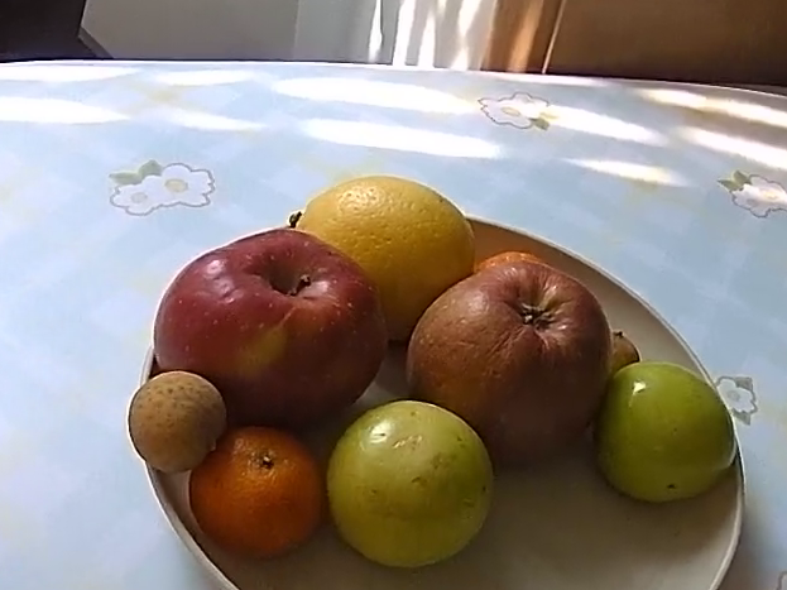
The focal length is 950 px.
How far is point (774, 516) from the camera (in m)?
0.316
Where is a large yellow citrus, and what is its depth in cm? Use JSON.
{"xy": [413, 241], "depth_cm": 30.5}
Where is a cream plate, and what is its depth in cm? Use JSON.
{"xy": [575, 584], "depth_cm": 28.4}
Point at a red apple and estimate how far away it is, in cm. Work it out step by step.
Location: (273, 316)
Edges: (192, 262), (359, 396)
Size in the image = sqrt((359 - 192)^2 + (396 - 262)^2) = 214 px
Real size: about 6.3 cm
Distance = focal length * real size / size in the image = 950 * 6.3 / 214 = 28.0 cm
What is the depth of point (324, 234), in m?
0.316
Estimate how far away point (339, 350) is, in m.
0.272
